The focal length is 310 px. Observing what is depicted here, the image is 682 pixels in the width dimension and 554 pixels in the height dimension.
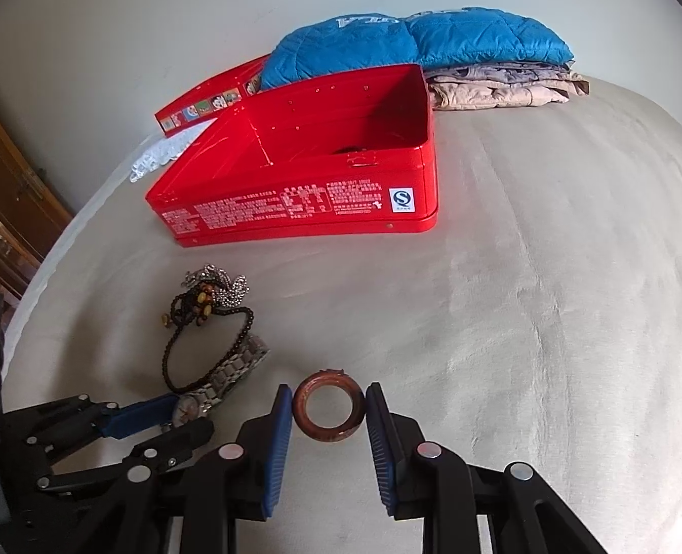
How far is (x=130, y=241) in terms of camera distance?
34.3 cm

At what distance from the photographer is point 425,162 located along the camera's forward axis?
176mm

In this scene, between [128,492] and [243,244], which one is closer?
[128,492]

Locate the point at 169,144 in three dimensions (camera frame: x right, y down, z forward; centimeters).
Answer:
(-31.8, -26.3, 49.0)

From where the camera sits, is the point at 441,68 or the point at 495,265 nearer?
the point at 495,265

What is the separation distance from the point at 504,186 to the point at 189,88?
2.786ft

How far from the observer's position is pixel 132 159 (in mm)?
673

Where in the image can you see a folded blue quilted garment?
(420,43)

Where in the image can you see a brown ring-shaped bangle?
[325,405]

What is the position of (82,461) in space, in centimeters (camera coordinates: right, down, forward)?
(-21.7, 14.7, 15.6)

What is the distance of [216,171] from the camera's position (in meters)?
0.341

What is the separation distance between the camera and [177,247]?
0.290 m

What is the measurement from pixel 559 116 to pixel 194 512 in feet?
1.588

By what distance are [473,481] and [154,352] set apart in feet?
0.766

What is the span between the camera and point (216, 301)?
0.215 m

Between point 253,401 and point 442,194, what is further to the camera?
point 442,194

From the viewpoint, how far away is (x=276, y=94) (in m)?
0.361

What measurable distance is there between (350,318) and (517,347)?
0.099 meters

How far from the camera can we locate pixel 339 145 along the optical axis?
1.092 feet
